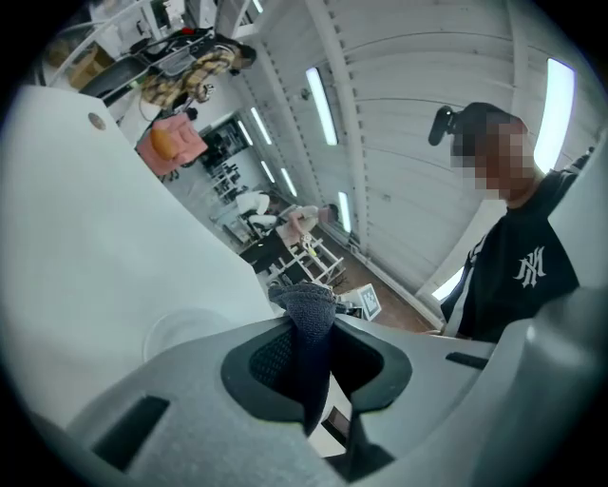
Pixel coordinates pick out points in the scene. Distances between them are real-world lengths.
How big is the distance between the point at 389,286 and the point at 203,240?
460.5 centimetres

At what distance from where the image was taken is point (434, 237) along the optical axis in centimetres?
205.7

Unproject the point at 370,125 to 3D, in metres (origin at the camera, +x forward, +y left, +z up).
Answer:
(1.755, -0.967, 1.825)

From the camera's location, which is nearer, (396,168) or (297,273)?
(396,168)

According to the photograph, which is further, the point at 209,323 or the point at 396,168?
the point at 396,168

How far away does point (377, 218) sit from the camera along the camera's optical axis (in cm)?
322.7

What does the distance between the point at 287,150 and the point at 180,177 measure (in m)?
3.521

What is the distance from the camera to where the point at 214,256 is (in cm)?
39.1

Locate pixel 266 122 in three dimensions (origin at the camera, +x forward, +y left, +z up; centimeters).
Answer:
(416.1, 150.1, 433.1)

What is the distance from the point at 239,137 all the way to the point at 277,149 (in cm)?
164.9

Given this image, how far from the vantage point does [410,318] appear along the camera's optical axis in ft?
10.381

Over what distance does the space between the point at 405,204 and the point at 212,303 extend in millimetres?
2913

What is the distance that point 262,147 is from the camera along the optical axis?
15.540ft

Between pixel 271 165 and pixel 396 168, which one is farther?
pixel 271 165

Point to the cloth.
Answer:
[311,327]

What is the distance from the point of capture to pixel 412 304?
317.8 cm

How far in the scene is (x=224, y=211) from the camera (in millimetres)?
3072

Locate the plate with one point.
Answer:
(180, 329)

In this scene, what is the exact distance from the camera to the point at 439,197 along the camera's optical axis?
5.233ft
